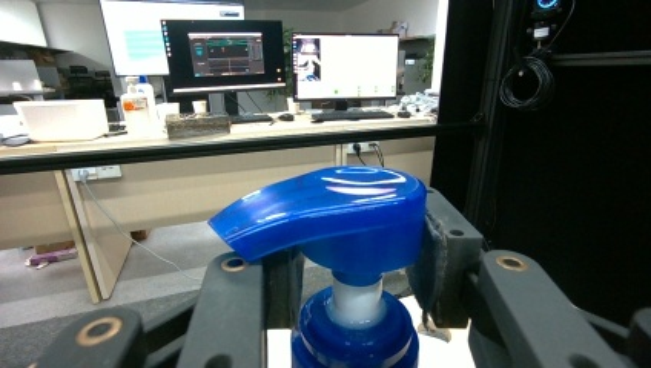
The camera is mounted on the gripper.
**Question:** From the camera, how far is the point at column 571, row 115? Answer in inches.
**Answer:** Approx. 43.4 inches.

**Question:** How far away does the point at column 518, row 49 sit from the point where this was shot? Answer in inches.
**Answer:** Approx. 45.9 inches.

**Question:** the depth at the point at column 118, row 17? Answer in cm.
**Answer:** Approx. 392.8 centimeters.

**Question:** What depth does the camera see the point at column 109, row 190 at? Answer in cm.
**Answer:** Approx. 138.8 centimeters.

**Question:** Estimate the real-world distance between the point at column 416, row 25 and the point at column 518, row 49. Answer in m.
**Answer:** Approx. 5.380 meters.

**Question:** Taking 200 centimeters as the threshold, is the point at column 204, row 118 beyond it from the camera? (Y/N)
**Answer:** N.

